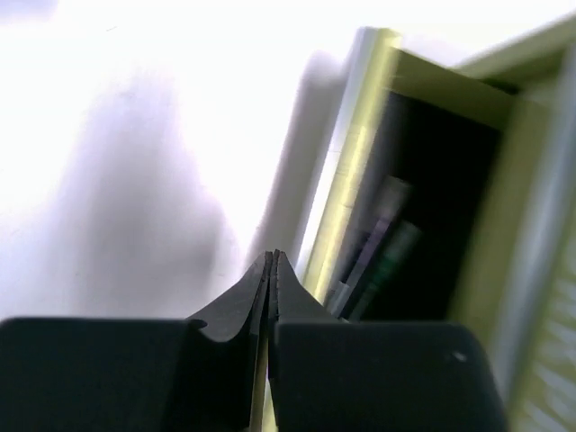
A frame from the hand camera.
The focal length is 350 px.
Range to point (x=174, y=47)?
9.3 inches.
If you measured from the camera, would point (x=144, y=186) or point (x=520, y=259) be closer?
Point (x=520, y=259).
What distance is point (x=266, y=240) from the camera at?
10.4 inches.
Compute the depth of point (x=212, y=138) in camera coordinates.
9.8 inches.
